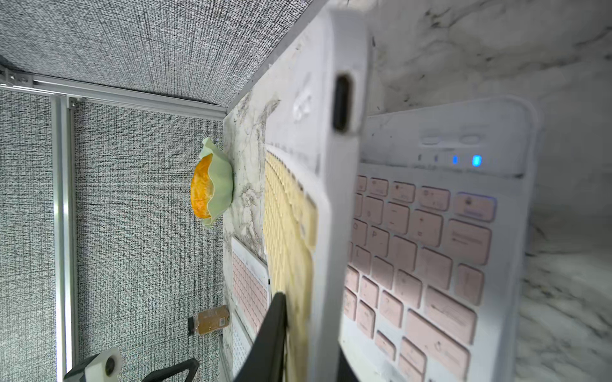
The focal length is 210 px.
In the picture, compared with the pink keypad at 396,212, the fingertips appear lower.
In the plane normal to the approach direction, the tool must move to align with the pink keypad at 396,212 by 5.4 cm to the right and 2.2 cm up.
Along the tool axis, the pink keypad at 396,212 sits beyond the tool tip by 3.9 cm.
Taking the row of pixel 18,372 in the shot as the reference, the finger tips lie above it.
